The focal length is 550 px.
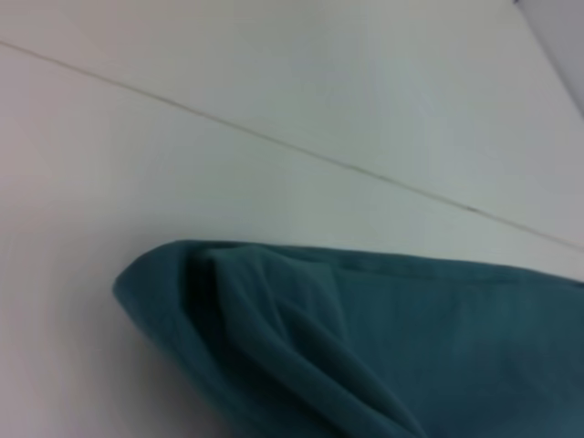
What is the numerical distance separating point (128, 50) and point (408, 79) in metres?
0.30

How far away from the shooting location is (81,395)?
200 millimetres

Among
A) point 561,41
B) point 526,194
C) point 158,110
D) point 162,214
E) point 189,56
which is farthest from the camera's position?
point 561,41

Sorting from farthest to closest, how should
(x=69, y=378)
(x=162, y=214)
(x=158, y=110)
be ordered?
1. (x=158, y=110)
2. (x=162, y=214)
3. (x=69, y=378)

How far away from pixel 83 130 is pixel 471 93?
465 mm

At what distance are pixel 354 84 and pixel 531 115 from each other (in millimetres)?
351

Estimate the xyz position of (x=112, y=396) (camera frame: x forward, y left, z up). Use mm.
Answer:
(206, 64, -64)

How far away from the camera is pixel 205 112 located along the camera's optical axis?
319 millimetres

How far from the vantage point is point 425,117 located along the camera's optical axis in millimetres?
502

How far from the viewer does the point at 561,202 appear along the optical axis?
60.0 centimetres

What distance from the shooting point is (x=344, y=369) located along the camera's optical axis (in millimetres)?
271

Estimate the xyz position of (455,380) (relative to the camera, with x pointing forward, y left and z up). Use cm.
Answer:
(33.4, -10.1, -9.4)

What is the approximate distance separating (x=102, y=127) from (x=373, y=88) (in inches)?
10.47

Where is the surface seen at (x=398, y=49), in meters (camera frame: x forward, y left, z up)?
(0.545, -0.109, 0.169)

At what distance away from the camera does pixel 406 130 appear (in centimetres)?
46.6

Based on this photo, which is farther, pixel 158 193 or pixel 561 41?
pixel 561 41

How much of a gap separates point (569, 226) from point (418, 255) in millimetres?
287

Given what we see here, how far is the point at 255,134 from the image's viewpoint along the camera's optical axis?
0.34 meters

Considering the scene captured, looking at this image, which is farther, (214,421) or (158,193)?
(158,193)

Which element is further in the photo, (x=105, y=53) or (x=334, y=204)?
(x=334, y=204)

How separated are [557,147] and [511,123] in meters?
0.10

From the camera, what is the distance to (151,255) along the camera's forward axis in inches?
9.55

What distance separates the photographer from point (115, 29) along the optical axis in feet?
1.02
